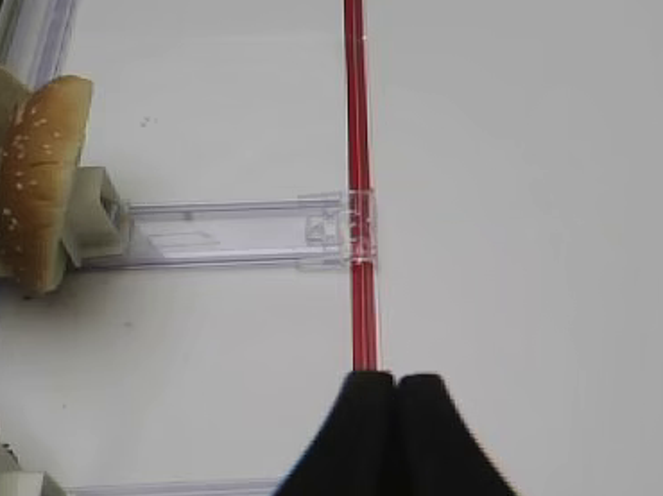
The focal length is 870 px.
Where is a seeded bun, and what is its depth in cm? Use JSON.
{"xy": [40, 154], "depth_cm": 32.8}
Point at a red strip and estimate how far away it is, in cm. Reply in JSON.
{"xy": [353, 74], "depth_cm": 47.0}
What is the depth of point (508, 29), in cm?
49.2
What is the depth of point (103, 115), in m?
0.451
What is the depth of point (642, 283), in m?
0.395
